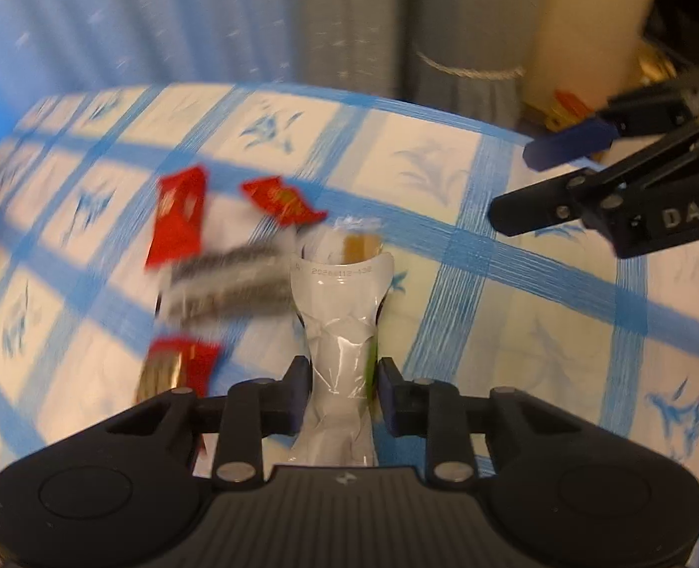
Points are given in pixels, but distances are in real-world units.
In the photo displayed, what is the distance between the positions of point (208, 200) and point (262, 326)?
102mm

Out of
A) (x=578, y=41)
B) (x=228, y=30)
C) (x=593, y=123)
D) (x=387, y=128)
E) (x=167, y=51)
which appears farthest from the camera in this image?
(x=578, y=41)

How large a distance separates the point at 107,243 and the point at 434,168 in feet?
0.769

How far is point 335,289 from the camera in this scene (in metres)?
0.162

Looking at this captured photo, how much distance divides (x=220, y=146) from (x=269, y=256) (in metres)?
0.129

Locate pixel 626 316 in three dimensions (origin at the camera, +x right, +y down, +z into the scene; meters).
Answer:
(0.166, 0.020, 0.178)

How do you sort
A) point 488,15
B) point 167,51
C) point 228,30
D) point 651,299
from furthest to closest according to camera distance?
point 488,15 > point 228,30 > point 167,51 > point 651,299

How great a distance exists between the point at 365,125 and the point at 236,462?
24.9 centimetres

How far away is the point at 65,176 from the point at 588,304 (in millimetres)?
433

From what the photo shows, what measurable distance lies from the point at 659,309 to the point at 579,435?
187 mm

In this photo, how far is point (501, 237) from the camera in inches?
8.19

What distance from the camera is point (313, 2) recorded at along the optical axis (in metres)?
0.789

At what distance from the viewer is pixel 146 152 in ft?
0.871

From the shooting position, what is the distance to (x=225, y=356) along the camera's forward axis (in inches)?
7.32

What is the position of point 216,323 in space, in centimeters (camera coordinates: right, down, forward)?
(-7.2, 2.2, 19.4)

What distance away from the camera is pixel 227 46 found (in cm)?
66.3

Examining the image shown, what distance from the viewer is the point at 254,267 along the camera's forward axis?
0.611 ft

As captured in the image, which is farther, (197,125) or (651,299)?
(197,125)

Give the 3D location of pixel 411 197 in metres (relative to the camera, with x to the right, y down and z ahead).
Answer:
(0.039, -0.054, 0.225)

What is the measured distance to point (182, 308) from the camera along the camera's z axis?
0.586 feet

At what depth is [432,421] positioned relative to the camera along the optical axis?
80 millimetres

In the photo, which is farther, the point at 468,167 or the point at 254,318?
the point at 468,167

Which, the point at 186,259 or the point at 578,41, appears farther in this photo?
the point at 578,41
